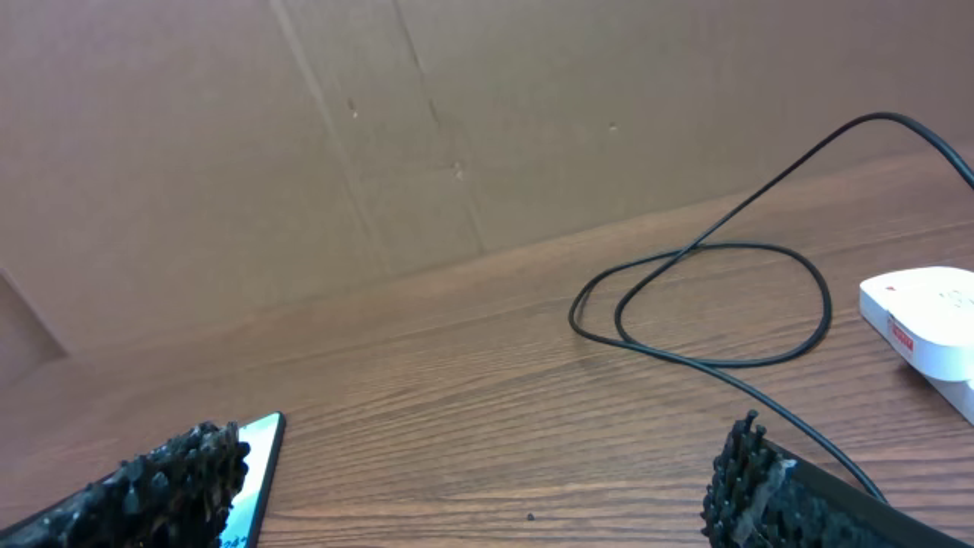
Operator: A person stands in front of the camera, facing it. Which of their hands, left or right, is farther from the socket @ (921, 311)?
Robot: right
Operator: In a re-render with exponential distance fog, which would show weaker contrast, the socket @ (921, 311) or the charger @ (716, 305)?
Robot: the charger
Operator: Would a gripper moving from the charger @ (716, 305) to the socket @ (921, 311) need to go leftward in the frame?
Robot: no
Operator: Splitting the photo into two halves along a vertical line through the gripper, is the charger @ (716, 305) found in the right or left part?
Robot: right
